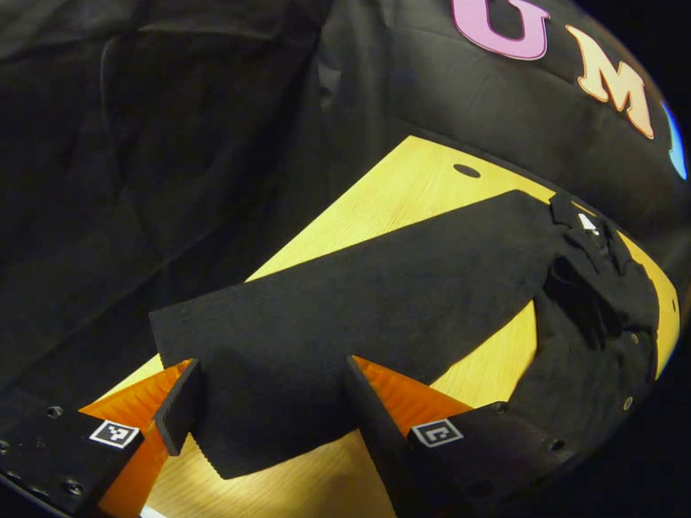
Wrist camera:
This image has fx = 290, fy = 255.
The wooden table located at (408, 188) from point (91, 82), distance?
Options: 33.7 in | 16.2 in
16.2 in
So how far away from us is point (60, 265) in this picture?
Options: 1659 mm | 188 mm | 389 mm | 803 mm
188 mm
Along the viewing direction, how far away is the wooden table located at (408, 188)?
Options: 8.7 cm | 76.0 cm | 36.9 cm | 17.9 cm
36.9 cm
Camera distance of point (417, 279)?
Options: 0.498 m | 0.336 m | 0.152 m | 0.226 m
0.226 m
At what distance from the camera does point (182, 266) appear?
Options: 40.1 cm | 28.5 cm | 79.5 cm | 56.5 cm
40.1 cm
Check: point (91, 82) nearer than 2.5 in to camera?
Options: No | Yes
No
